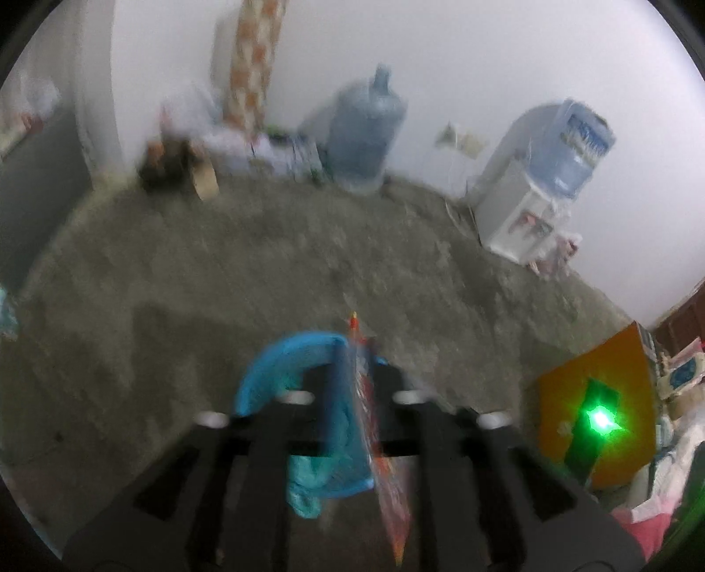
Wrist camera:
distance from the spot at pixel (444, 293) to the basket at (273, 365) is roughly 639 mm
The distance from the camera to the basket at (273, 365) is 385 mm.
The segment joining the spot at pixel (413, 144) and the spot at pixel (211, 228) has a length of 877 mm.
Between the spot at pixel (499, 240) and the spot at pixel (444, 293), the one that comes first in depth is the spot at pixel (444, 293).
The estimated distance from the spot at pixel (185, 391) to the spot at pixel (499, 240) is 1229 mm.
